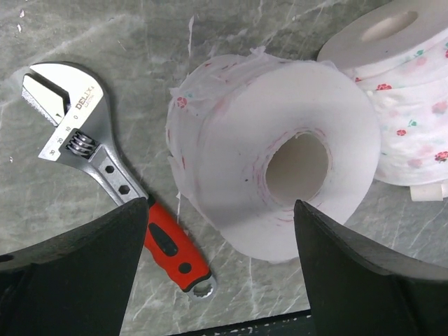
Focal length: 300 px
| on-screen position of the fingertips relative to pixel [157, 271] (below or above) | Above. |
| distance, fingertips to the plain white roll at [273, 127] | 0.046 meters. |
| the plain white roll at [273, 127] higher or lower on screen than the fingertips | Higher. |
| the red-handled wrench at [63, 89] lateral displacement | 0.108 meters left. |
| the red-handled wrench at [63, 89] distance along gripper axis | 0.086 meters. |
